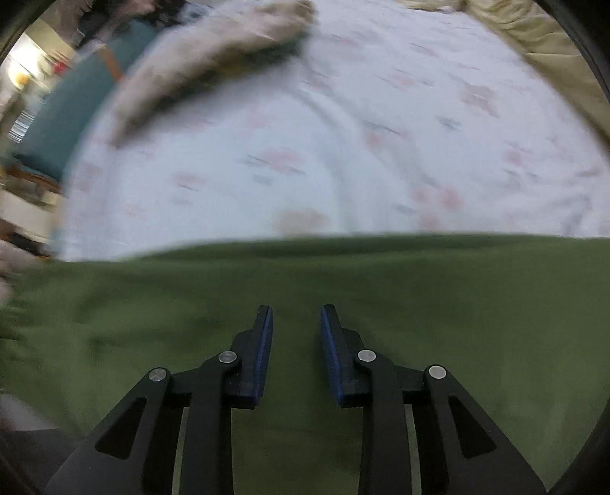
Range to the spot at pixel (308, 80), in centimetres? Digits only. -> 19.2
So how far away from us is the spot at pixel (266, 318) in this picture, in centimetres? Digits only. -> 10.5
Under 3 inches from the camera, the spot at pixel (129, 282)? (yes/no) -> No
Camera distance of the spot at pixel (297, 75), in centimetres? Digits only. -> 19.9
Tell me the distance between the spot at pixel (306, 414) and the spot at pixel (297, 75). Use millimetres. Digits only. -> 296
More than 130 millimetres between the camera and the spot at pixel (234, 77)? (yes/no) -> Yes
